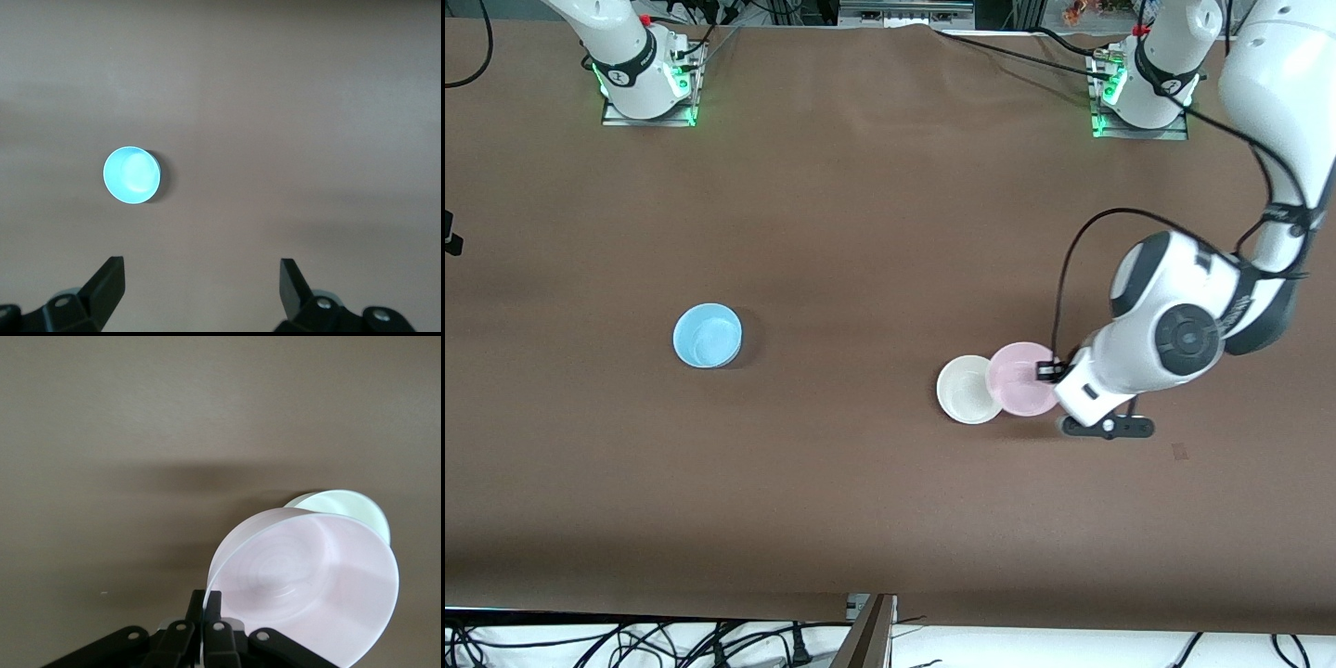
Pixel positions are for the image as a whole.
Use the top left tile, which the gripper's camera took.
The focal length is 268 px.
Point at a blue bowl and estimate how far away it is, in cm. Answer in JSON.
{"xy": [132, 174], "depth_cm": 58.1}
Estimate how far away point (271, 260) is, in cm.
59.2
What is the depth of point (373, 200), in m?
0.556
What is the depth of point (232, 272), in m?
0.603
